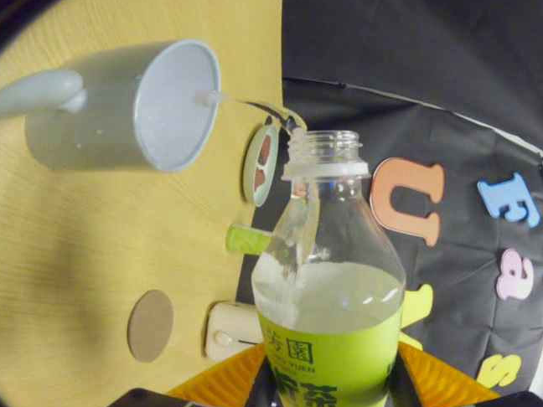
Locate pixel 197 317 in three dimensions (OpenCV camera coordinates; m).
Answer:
(-0.180, 0.279, 0.537)

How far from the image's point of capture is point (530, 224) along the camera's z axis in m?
0.828

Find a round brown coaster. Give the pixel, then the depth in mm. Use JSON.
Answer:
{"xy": [150, 325], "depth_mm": 320}

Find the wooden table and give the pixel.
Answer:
(70, 264)

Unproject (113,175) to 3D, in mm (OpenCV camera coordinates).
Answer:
(-149, -34, 217)

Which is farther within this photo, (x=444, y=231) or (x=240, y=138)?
(x=444, y=231)

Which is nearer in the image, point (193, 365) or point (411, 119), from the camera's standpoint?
point (193, 365)

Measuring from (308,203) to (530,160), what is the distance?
5.147 feet

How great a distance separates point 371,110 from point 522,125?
2.469 feet

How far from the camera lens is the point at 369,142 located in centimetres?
88.1

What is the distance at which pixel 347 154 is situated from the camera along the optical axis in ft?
0.321

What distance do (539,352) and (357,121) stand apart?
1.604 meters

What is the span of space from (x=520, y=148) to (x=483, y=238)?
2.227 feet

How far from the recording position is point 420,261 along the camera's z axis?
81.5 centimetres

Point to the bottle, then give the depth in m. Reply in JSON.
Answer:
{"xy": [329, 297], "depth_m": 0.084}

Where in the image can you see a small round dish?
(261, 164)

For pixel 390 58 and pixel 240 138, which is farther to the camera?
pixel 390 58

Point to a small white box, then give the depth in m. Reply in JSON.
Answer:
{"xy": [230, 332], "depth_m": 0.466}

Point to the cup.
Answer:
(128,106)

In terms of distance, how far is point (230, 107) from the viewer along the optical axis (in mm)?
468

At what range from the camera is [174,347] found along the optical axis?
0.412m

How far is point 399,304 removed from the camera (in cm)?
8.7

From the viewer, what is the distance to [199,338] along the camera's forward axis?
557 mm
